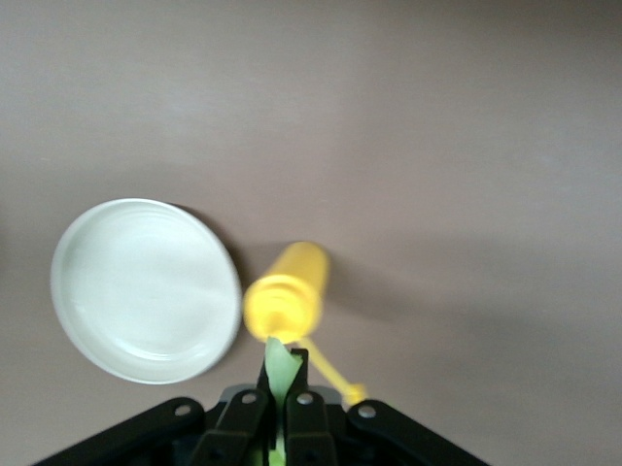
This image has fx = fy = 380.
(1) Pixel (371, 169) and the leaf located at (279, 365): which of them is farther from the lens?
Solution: Pixel (371, 169)
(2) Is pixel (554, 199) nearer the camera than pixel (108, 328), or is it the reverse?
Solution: Pixel (554, 199)
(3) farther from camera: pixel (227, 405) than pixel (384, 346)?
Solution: No
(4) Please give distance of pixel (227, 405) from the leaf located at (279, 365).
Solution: 1.1in
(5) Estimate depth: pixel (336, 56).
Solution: 13.6in
